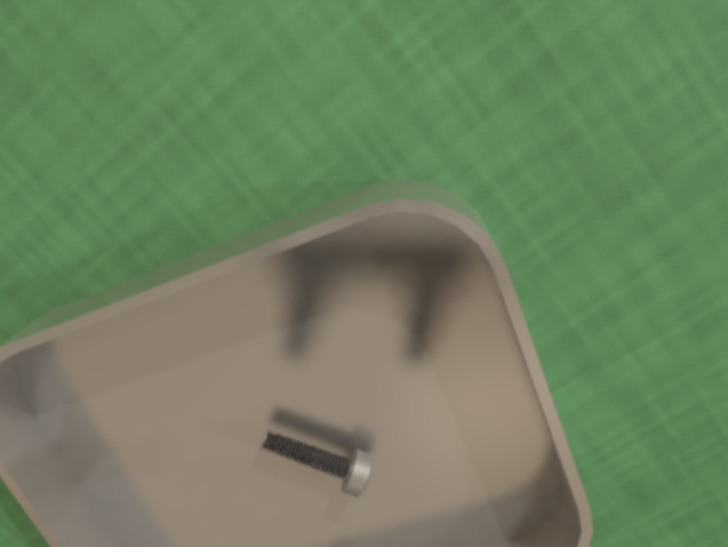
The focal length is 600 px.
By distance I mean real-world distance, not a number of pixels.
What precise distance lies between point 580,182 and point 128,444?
135mm

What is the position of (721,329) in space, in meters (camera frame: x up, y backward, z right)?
(-0.014, -0.147, 0.087)

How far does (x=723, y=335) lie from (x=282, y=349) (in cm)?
10.9

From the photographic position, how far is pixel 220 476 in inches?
6.54

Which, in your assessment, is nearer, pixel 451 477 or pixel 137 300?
pixel 137 300

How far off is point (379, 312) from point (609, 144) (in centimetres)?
6.5

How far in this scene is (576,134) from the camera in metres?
0.133

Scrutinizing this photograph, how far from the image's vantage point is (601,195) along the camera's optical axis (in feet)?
0.450

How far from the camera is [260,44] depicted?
13.0 cm

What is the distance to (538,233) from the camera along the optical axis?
0.141m

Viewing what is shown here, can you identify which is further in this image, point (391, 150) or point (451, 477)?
point (451, 477)

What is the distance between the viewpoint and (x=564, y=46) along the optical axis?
127 mm

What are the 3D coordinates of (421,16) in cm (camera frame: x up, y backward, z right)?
(5.4, -12.6, 1.2)

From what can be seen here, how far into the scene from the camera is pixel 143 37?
0.428 feet

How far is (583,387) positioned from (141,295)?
110 mm

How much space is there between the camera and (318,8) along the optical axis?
0.416 feet
